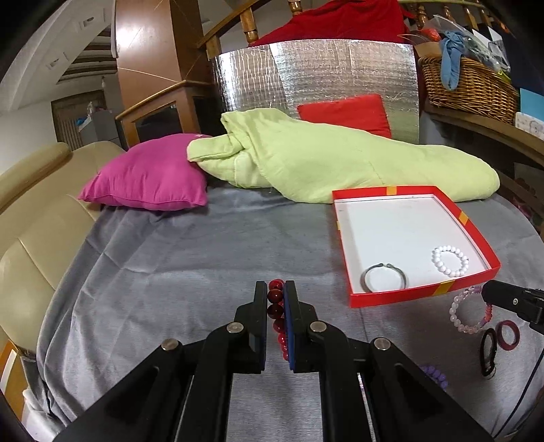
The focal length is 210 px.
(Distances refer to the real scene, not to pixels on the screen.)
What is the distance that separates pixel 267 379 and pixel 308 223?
0.293m

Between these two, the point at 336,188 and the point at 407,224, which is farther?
the point at 336,188

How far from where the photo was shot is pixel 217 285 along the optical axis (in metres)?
0.306

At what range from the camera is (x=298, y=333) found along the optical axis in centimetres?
7.7

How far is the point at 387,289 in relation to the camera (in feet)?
0.783

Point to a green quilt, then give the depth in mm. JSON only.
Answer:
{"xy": [323, 160], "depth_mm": 416}

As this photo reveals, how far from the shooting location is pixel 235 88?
2.743ft

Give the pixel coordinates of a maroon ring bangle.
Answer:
[507,335]

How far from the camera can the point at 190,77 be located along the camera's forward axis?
2.300 ft

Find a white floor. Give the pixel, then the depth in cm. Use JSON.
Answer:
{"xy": [396, 238], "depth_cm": 30.8}

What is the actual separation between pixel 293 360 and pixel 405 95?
1.131 metres

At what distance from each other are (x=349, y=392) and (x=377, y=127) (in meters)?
0.982

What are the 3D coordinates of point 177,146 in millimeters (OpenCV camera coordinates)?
(-273, -252, 526)

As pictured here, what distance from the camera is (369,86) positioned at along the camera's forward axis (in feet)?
2.379

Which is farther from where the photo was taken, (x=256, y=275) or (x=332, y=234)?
(x=332, y=234)

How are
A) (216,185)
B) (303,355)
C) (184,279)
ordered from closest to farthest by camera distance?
(303,355) → (184,279) → (216,185)

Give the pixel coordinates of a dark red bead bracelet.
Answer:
(275, 311)

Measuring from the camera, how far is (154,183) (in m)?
0.468

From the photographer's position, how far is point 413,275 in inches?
9.52

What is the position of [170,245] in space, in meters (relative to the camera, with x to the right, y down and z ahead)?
(-0.227, 0.029, 0.431)

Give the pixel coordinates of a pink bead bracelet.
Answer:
[468,311]

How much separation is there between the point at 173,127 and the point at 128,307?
2.676 ft

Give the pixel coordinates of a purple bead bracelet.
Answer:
[434, 372]
